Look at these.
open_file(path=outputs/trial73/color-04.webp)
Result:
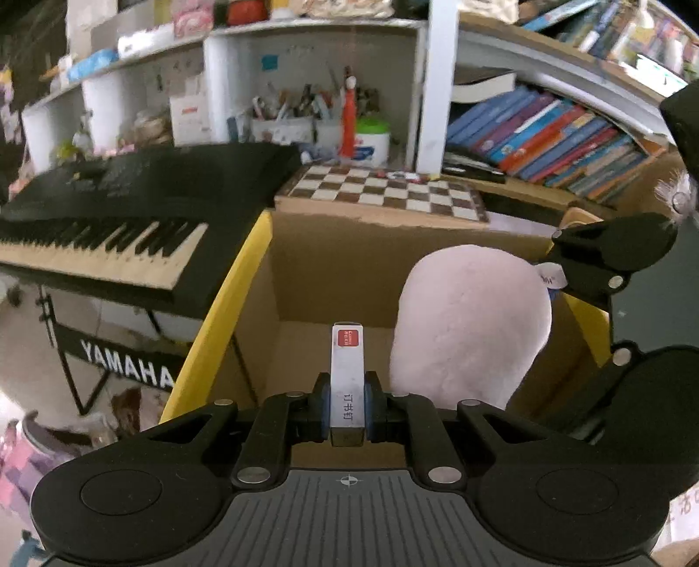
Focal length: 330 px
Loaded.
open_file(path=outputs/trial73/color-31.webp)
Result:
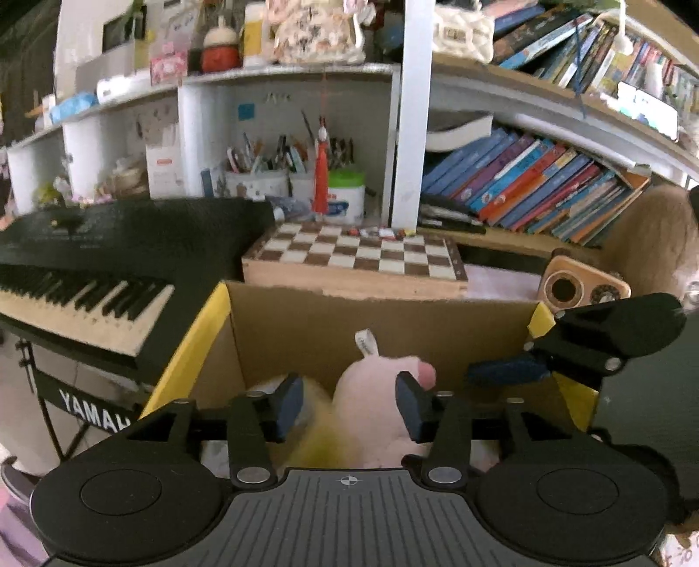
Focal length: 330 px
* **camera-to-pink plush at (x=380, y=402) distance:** 19.4 centimeters
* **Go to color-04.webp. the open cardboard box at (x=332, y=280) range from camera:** 27.2 centimeters
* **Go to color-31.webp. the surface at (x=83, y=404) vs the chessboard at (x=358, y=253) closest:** The chessboard at (x=358, y=253)
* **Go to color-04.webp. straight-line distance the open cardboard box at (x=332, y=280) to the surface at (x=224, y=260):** 15.7 centimeters
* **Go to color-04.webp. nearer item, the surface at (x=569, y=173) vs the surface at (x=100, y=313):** The surface at (x=569, y=173)
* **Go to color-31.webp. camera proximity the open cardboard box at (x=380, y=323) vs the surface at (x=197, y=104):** The open cardboard box at (x=380, y=323)
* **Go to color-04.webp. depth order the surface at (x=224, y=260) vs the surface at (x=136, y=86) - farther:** The surface at (x=136, y=86)
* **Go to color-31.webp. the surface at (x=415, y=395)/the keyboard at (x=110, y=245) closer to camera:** The surface at (x=415, y=395)
